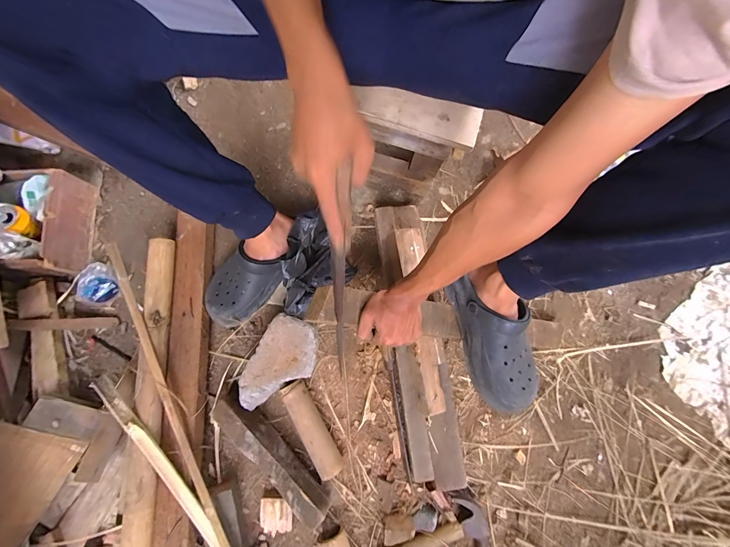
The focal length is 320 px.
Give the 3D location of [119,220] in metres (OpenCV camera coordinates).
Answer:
(-0.550, -0.118, 0.711)

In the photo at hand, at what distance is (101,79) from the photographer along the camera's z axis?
33.8cm

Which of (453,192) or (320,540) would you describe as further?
(453,192)

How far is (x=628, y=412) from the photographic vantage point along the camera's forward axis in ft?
2.207

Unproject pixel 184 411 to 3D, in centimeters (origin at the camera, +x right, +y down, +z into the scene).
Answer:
(-33.3, 25.5, 58.5)

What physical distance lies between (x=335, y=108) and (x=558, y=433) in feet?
2.429

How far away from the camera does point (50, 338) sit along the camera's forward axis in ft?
2.082

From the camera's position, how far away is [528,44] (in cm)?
28.3

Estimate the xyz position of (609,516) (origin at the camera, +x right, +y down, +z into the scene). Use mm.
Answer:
(483, 480, 627)

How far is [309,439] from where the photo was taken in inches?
23.41

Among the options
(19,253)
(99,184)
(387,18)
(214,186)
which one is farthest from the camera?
(99,184)

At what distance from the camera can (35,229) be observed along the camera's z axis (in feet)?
1.956

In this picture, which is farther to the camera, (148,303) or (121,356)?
(121,356)

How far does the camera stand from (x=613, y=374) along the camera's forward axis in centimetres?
70.9

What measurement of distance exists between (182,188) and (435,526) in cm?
75.6

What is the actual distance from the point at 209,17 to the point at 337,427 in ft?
2.165

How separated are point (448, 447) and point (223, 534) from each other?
42.5 centimetres

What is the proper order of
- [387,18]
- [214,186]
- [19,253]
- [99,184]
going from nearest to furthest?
[387,18]
[214,186]
[19,253]
[99,184]

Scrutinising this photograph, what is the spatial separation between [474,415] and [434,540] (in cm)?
24.3

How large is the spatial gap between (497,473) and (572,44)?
0.709 meters

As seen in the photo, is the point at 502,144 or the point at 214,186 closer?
the point at 214,186

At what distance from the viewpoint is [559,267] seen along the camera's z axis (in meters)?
0.375

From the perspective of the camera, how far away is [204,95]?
78.2 cm
